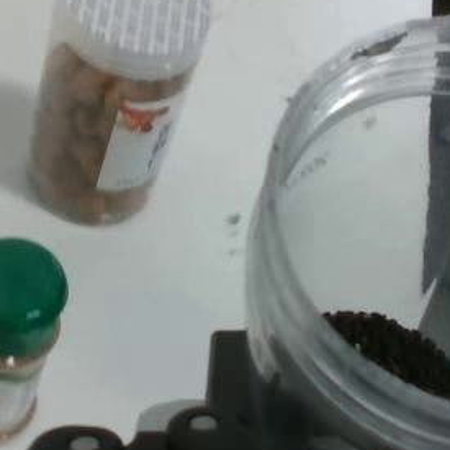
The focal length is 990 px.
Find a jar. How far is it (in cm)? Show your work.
Position in the image: (131, 7)
Edge pixels: (45, 70), (184, 98)
Size in pixels = √((184 - 45)² + (98 - 70)²) = 142 px
Real size ≈ 6.0 cm
Depth = focal length · real size / size in pixels = 990 · 6.0 / 142 = 41.8 cm
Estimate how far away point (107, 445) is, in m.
0.140
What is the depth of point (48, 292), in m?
0.332
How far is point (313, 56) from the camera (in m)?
0.589
